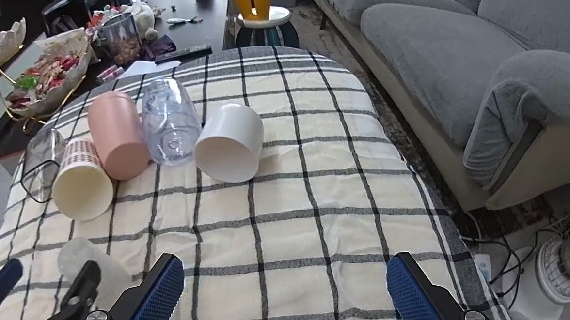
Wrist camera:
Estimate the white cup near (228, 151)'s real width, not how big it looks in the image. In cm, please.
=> 6.3
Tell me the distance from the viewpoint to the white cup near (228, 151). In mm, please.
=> 285
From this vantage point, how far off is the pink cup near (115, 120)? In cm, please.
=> 31.3
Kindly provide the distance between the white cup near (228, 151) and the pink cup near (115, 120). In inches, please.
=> 6.2
